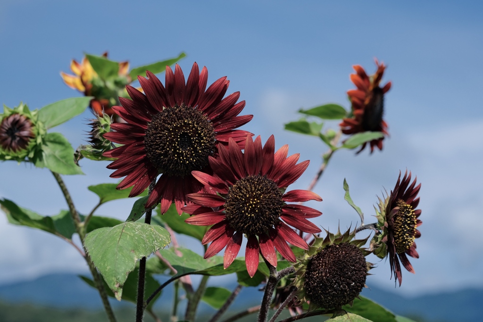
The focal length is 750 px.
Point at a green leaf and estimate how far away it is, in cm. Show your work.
Location: (200, 263)
Endpoints: (161, 255), (245, 269)
Apparent size = √((245 − 161)² + (269 − 255)²) = 85 px
Actual size ≈ 7.4 cm
Distance = focal length × actual size / apparent size = 750 × 7.4 / 85 = 65.3 cm
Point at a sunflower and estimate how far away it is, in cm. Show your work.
Location: (173, 134)
Endpoints: (120, 188), (225, 77)
Apparent size = √((225 − 120)² + (188 − 77)²) = 153 px
Actual size ≈ 11.4 cm
Distance = focal length × actual size / apparent size = 750 × 11.4 / 153 = 55.9 cm
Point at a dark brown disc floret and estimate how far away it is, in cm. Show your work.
Location: (179, 140)
Endpoints: (150, 161), (209, 120)
Apparent size = √((209 − 150)² + (161 − 120)²) = 72 px
Actual size ≈ 5.3 cm
Distance = focal length × actual size / apparent size = 750 × 5.3 / 72 = 55.2 cm
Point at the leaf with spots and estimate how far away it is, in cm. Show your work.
Location: (122, 249)
Endpoints: (95, 266), (162, 227)
Apparent size = √((162 − 95)² + (266 − 227)²) = 78 px
Actual size ≈ 5.2 cm
Distance = focal length × actual size / apparent size = 750 × 5.2 / 78 = 50.0 cm
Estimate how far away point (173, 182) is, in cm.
56.0
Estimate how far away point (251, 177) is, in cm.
54.3
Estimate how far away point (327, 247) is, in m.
0.544
